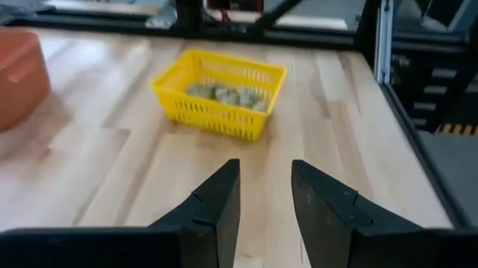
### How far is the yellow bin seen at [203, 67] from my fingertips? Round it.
Measured at the fingertips, my distance to the yellow bin seen at [203, 67] is 0.33 m.

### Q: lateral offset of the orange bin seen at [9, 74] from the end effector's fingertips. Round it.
With respect to the gripper tips, the lateral displacement of the orange bin seen at [9, 74] is 0.29 m to the left.

